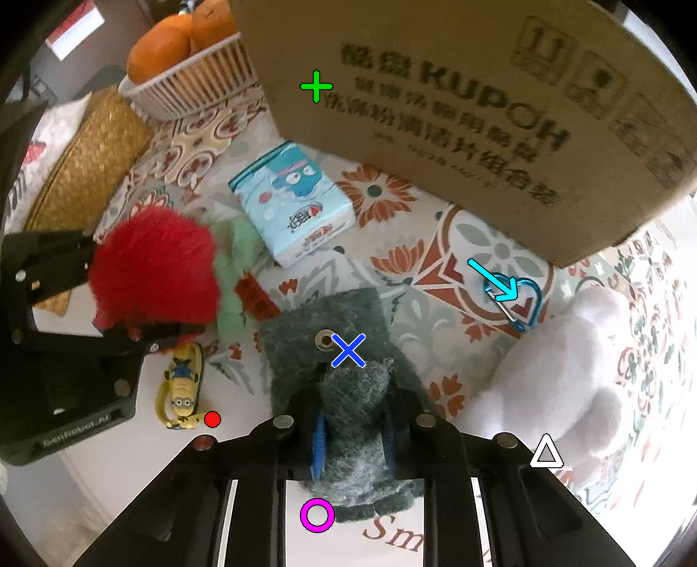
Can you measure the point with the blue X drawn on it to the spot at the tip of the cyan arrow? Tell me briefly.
10.7 centimeters or so.
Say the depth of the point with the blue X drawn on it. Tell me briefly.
12.5 centimeters or so.
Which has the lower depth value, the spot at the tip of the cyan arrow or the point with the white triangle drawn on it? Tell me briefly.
The point with the white triangle drawn on it is nearer.
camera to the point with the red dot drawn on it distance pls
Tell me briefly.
Roughly 13.6 centimeters from the viewpoint.
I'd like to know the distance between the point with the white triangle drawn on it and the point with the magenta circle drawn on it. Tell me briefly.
I'd say 13.9 centimeters.
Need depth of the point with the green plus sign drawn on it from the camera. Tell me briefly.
Looks like 11.0 centimeters.
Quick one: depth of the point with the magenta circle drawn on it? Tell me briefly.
The camera is 12.7 centimeters from the point with the magenta circle drawn on it.
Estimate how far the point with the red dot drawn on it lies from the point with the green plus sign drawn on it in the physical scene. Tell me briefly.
Around 20.0 centimeters, point to point.
